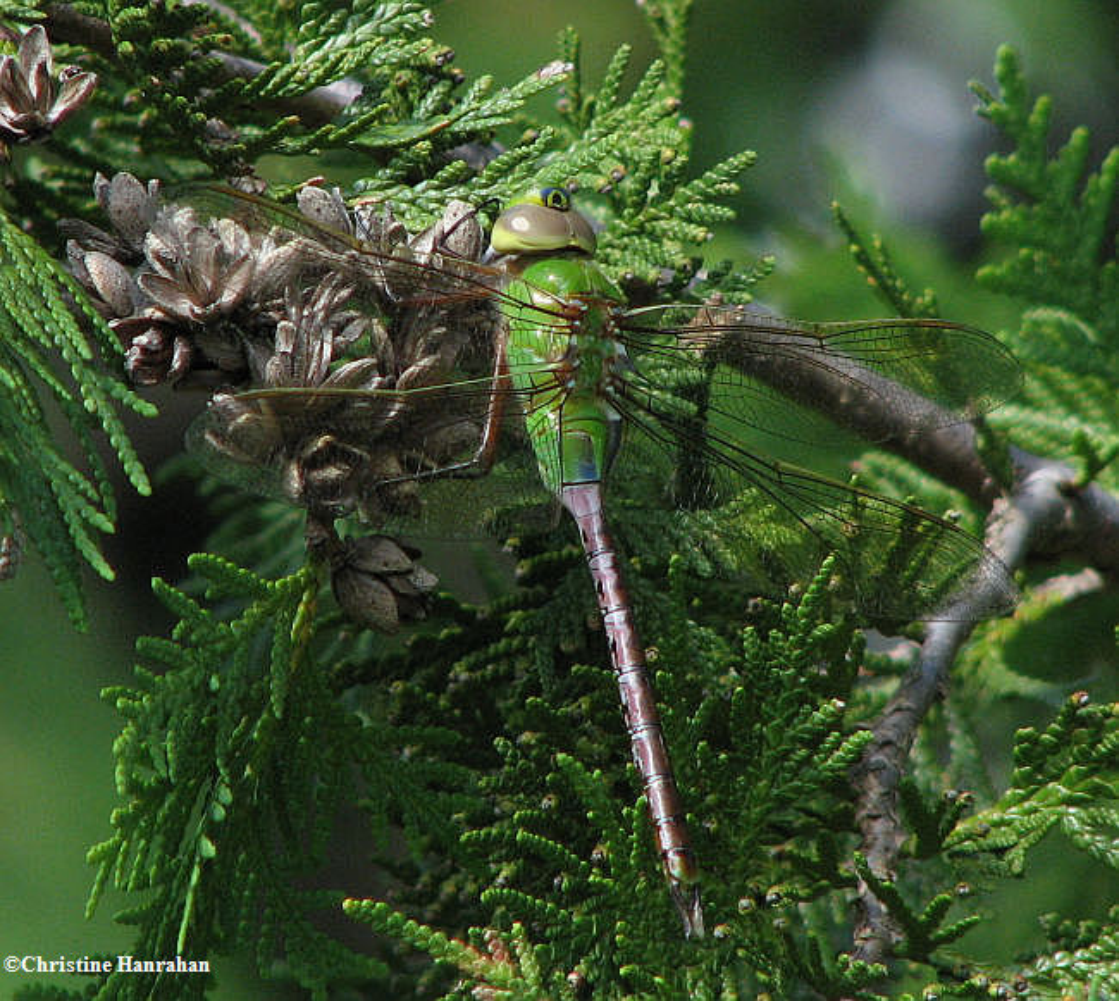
Question: How far from the camera would you say the common green darner is?
Answer: 17.0 cm

Question: How far is the surface at (722, 307) from the common green darner at (582, 416)?
Answer: 1.9 cm

Question: What's the distance from my viewpoint to the surface at (692, 540)?
Answer: 17.3 cm

Question: The surface at (692, 540) is how far from the surface at (615, 708)?
Answer: 2.0 cm

Question: Estimate depth: the surface at (686, 200).
Answer: 17.3 cm

Question: For this image, determine the depth of the surface at (722, 307).
Answer: 17.4 cm

Question: How much distance separates the camera from the surface at (615, 708)?
Answer: 16.3 cm

